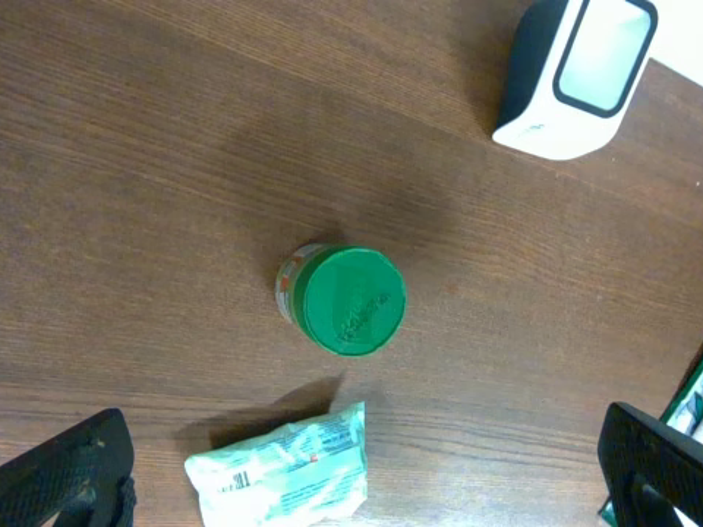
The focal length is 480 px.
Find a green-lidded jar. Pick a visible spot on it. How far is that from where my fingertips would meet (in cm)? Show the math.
Where the fingertips would meet: pixel (364, 432), depth ≈ 9.5 cm
Green-lidded jar: pixel (340, 280), depth ≈ 27.7 cm
Forward = object depth - fingertip depth = 27.7 - 9.5 = 18.2 cm
Right of the fingertips ≈ -1.6 cm
Down from the fingertips ≈ -2.5 cm
Distance = sqrt(forward^2 + right^2 + down^2) = sqrt(18.2^2 + (-1.6)^2 + (-2.5)^2) = 18.4 cm
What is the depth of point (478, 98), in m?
0.400
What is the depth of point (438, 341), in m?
0.402
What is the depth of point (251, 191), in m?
0.334
